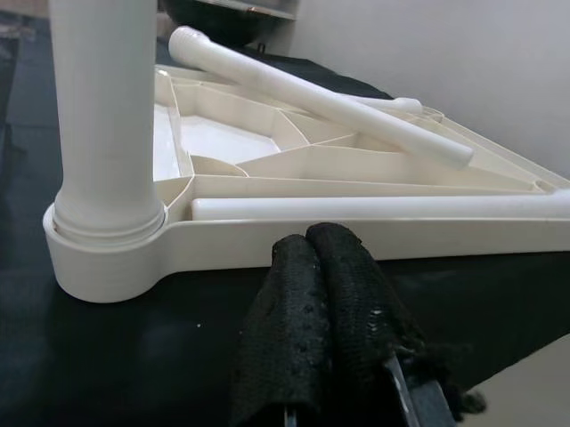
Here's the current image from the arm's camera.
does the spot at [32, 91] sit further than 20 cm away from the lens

Yep.

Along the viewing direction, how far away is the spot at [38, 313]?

That's 0.168 m.

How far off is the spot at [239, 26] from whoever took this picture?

Looks like 0.935 m.

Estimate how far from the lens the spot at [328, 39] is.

That's 0.893 m.

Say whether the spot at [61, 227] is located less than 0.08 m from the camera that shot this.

Nope.

